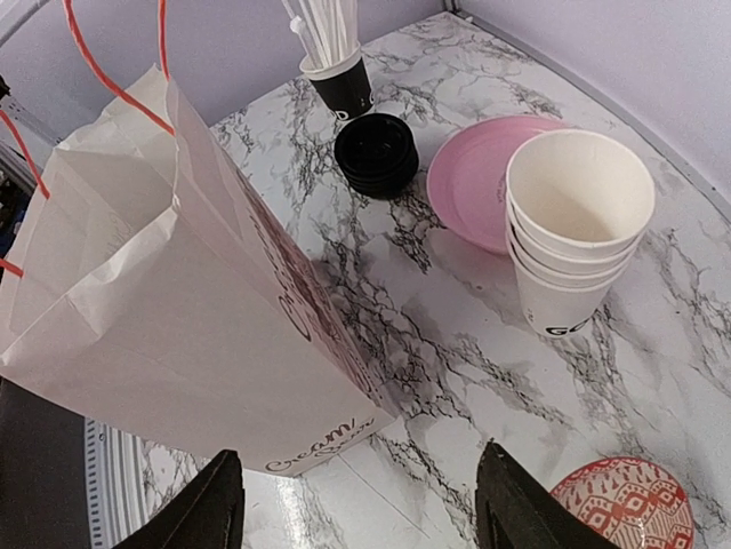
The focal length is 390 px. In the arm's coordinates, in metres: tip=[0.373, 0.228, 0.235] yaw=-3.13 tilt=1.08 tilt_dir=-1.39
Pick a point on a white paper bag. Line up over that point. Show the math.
White paper bag: at (166, 313)
Spot straight below the gripper: (449, 492)
Gap right in the image ≈ -0.068 m
Gap up in the image ≈ 0.052 m
Image right, in the arm's axes = (cos(yaw), sin(yaw)) = (cos(-3.13), sin(-3.13)) = (-1.000, -0.012)
Image up, in the arm's axes = (-sin(yaw), cos(yaw)) = (0.012, -1.000)
Move = gap right × image right + gap up × image up = -0.068 × (-1.000, -0.012) + 0.052 × (0.012, -1.000) = (0.069, -0.051) m
Target = tip + move = (0.373, 0.228) + (0.069, -0.051) = (0.442, 0.177) m
Length of the move = √(0.069² + (-0.051)²) = 0.086 m
Lined up to begin with (within 0.02 m)? 0.086 ≥ 0.02, so no
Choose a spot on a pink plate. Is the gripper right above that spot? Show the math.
Pink plate: at (465, 182)
Spot straight below the gripper: (449, 492)
Gap right in the image ≈ 0.059 m
Gap up in the image ≈ 0.308 m
Image right, in the arm's axes = (cos(yaw), sin(yaw)) = (cos(-3.13), sin(-3.13)) = (-1.000, -0.012)
Image up, in the arm's axes = (-sin(yaw), cos(yaw)) = (0.012, -1.000)
Move = gap right × image right + gap up × image up = 0.059 × (-1.000, -0.012) + 0.308 × (0.012, -1.000) = (-0.055, -0.309) m
Target = tip + move = (0.373, 0.228) + (-0.055, -0.309) = (0.318, -0.081) m
Length of the move = √((-0.055)² + (-0.309)²) = 0.314 m
Lined up (within 0.02 m)? 0.314 ≥ 0.02, so no
